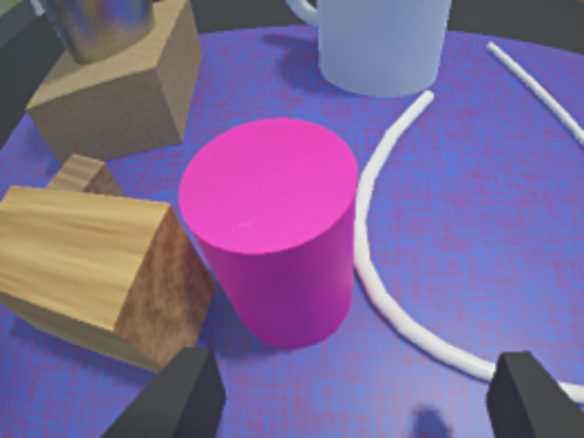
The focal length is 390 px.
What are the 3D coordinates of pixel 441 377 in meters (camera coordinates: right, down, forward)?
(0.045, 0.048, 0.105)

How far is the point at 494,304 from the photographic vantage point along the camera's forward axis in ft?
0.382

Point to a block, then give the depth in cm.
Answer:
[96, 273], 8.8 cm

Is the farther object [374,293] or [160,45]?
[160,45]

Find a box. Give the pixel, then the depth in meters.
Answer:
(122, 94), 0.155 meters

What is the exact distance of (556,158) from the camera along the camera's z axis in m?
0.156

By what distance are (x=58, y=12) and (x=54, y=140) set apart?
0.202 ft

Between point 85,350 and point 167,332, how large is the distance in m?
0.049

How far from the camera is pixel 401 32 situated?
158 millimetres

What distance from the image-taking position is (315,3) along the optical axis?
0.279 metres

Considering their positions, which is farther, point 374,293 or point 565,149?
point 565,149

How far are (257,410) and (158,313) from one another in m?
0.042

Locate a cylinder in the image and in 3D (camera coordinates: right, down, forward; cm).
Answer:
[277,226], at (-0.3, 0.1, 7.4)

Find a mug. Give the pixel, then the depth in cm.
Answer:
(377, 5), 15.0 cm

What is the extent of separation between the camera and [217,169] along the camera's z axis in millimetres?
86

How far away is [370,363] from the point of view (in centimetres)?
11.1

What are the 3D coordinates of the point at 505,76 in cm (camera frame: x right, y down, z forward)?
(12.4, -9.1, 19.9)

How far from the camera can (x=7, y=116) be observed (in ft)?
0.809

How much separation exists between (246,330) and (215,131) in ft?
0.336

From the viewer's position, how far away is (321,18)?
0.582 ft
